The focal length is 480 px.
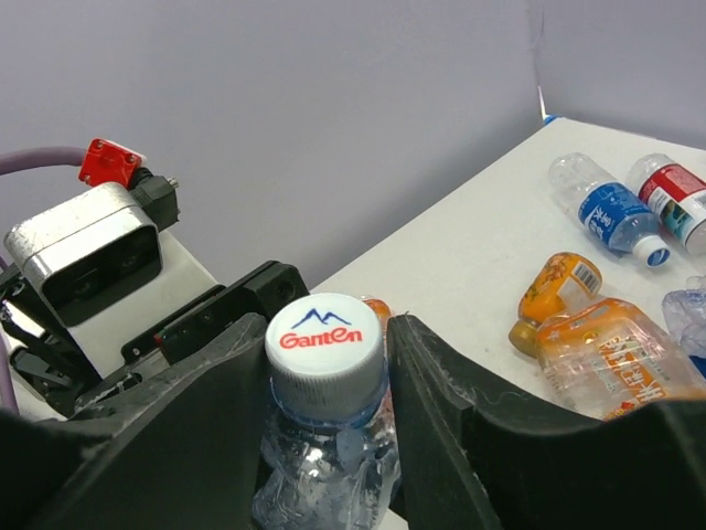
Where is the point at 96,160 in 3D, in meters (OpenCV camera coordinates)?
(-0.096, -0.039, 0.175)

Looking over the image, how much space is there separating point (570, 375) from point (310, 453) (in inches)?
14.64

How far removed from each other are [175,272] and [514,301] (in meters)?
0.488

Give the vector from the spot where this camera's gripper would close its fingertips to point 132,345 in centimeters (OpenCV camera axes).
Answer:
(-7.9, 1.3, 3.6)

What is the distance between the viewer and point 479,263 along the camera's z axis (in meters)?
0.672

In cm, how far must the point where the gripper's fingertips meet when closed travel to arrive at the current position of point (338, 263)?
68.1

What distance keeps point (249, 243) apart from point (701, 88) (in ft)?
2.155

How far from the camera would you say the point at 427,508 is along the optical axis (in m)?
0.098

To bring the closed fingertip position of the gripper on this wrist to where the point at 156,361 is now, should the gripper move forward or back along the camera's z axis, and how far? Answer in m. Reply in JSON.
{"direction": "forward", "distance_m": 0.034}

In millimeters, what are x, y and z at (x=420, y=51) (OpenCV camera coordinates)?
(103, -327, 735)

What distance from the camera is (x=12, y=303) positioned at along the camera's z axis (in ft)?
0.732

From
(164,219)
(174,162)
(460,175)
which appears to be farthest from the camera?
(460,175)

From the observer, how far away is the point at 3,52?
501 mm

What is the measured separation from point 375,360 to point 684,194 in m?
0.563

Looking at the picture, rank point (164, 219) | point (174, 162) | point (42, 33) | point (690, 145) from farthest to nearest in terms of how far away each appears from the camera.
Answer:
point (690, 145) → point (174, 162) → point (42, 33) → point (164, 219)

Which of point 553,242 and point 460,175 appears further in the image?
point 460,175

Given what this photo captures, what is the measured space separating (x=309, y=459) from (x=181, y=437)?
7.0 centimetres

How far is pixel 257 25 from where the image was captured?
24.09 inches

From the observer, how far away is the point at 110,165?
0.176 metres

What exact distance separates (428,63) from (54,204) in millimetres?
572

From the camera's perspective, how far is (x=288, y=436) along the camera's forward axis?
5.17 inches

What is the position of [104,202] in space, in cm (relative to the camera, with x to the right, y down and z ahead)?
(-8.7, -2.2, 16.4)

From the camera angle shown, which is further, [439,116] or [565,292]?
[439,116]

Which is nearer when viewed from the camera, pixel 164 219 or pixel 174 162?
pixel 164 219

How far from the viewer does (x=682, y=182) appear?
547 mm

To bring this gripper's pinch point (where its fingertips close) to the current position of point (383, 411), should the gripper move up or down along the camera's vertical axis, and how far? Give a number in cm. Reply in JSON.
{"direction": "down", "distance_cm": 2.2}

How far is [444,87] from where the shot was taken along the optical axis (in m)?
0.783
